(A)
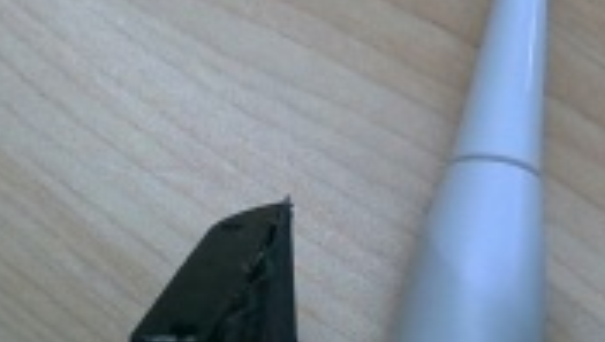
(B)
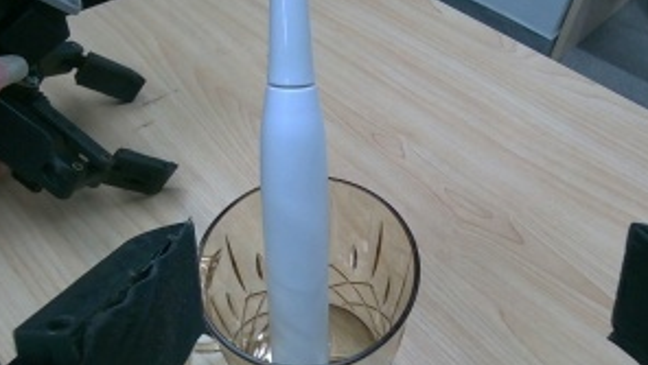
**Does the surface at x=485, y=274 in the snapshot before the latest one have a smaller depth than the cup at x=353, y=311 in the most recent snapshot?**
yes

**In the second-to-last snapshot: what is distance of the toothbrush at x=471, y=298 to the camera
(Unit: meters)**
0.112

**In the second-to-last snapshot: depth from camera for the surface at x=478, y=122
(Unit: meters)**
0.125

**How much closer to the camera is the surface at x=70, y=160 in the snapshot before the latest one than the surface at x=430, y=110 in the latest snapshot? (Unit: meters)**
0.221

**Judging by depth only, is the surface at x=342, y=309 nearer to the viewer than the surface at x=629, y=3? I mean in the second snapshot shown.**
yes

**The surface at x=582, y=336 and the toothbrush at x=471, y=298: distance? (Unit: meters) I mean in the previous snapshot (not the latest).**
0.031

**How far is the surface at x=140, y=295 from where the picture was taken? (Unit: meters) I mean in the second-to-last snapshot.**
0.136

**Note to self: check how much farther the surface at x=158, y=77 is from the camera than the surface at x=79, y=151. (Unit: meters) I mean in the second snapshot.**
0.123

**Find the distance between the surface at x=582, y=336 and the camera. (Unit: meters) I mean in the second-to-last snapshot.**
0.129

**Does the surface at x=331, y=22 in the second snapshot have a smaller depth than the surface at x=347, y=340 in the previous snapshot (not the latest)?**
no

